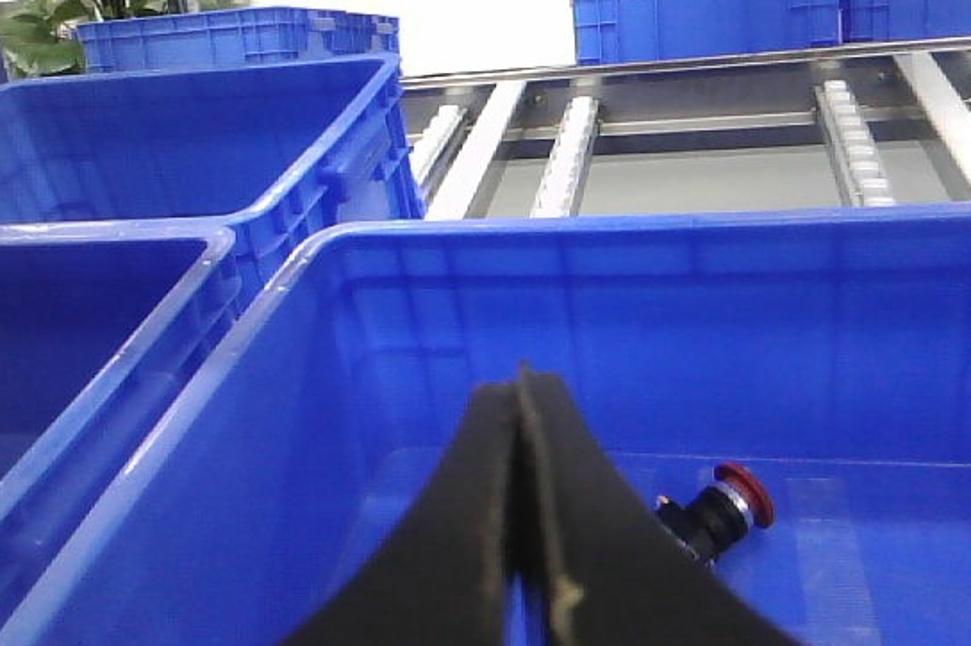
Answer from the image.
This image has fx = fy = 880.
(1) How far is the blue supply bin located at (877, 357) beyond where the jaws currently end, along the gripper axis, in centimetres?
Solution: Roughly 31 centimetres.
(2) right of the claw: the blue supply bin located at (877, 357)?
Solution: Yep.
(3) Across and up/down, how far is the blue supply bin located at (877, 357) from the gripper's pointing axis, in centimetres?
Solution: 19 centimetres right, 17 centimetres down.
